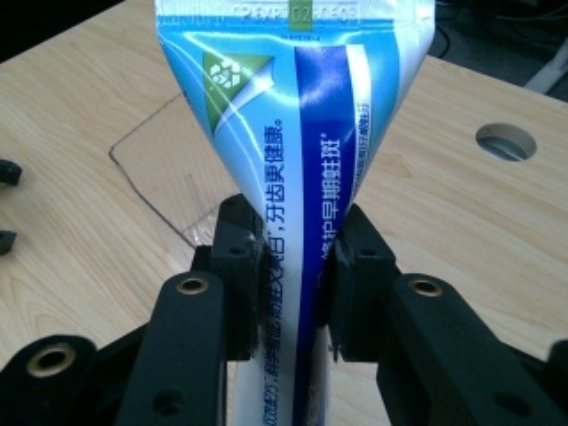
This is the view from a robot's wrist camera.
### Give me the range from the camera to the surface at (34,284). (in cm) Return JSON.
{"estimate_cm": 28.4}

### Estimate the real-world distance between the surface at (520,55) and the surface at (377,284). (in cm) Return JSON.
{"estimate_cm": 181.8}

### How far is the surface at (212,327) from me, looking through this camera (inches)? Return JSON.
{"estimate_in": 2.4}

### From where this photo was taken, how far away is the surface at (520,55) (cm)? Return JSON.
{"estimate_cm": 154.3}

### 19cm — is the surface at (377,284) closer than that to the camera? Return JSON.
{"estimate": true}

